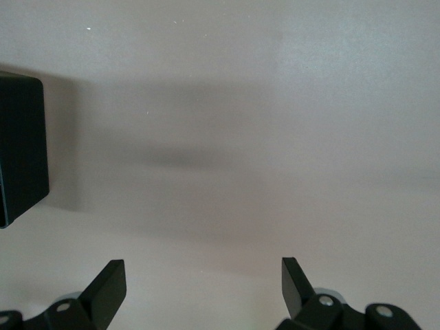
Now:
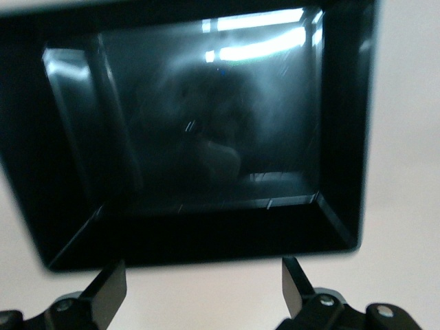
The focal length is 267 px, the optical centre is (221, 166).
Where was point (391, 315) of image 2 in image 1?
on the gripper
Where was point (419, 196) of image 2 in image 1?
out of view
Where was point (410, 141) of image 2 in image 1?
out of view
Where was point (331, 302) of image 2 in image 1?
on the gripper
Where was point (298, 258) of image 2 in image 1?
on the gripper
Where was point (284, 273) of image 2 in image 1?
on the gripper
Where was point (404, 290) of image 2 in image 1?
out of view
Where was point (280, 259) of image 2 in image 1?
on the gripper
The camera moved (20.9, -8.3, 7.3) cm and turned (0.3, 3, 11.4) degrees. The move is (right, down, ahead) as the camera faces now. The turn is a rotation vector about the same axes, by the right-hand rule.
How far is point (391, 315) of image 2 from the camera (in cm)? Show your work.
Match in image 1: it moves with the camera, so can't triangulate
Estimated depth ≈ 9.2 cm
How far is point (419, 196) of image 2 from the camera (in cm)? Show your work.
Match in image 1: out of view, so can't triangulate
Estimated depth ≈ 33.6 cm
